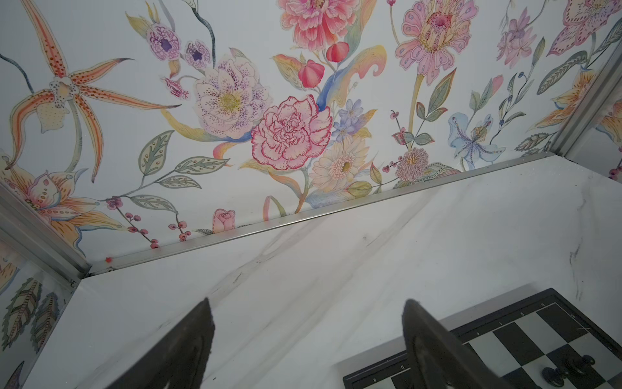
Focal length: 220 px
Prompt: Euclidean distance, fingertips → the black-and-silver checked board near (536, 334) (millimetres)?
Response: 348

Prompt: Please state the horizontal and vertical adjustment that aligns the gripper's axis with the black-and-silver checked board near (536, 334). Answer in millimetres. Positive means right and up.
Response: 281, -180

